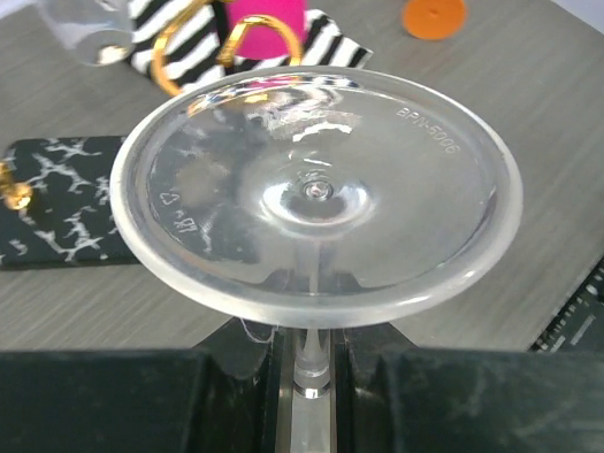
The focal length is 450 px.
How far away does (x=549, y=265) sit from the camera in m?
0.448

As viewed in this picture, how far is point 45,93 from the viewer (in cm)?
52.1

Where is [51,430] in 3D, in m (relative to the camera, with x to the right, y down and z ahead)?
(-0.017, 0.014, 0.031)

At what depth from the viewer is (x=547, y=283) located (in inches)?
17.32

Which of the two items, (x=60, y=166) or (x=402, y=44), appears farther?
(x=402, y=44)

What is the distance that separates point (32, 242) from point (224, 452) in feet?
1.451

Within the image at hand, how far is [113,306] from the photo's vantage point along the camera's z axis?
42.1 centimetres

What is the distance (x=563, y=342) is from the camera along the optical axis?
41.6 centimetres

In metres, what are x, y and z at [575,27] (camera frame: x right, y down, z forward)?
(0.375, -0.273, 0.597)

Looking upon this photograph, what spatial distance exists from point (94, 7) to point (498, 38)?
19.11 inches

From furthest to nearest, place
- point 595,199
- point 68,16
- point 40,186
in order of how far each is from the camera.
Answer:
point 595,199 > point 40,186 > point 68,16

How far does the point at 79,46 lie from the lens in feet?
1.279

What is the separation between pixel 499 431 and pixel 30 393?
3.4 cm

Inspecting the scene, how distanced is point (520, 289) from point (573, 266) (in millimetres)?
66

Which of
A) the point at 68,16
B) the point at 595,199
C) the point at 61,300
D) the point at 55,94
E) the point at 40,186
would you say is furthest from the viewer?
the point at 55,94

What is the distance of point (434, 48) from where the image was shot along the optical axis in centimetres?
56.9

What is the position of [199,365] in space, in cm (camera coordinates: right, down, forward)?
(-0.9, 1.2, 4.0)

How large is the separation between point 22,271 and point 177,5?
0.370 metres

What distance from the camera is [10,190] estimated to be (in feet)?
1.449

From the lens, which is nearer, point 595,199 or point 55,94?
point 595,199

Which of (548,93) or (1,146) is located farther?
(548,93)

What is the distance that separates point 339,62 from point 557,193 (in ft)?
0.946

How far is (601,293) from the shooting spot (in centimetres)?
43.3
